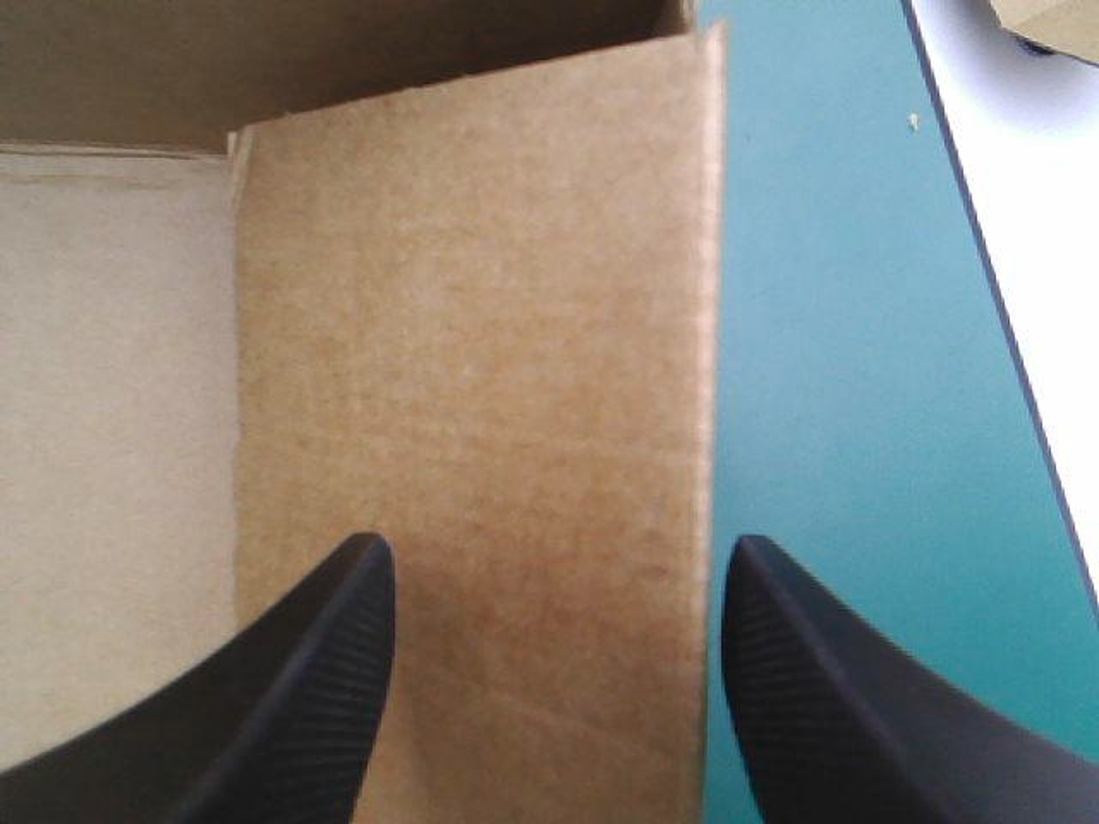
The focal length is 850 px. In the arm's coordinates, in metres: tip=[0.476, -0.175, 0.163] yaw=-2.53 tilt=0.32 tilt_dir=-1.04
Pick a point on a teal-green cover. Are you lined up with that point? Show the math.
Teal-green cover: pixel (880, 445)
Going straight down, the gripper lands at: (556, 595)
Offset right in the image ≈ 0.085 m
Offset up in the image ≈ 0.011 m
Image right, in the arm's axes = (cos(yaw), sin(yaw)) = (cos(-2.53), sin(-2.53)) = (-0.819, -0.574)
Image up, in the arm's axes = (-sin(yaw), cos(yaw)) = (0.574, -0.819)
Move = offset right × image right + offset up × image up = 0.085 × (-0.819, -0.574) + 0.011 × (0.574, -0.819) = (-0.063, -0.058) m
New position = tip + move = (0.476, -0.175) + (-0.063, -0.058) = (0.413, -0.233) m
Length of the move = √((-0.063)² + (-0.058)²) = 0.086 m
Lined up (within 0.02 m)? 0.086 ≥ 0.02, so no
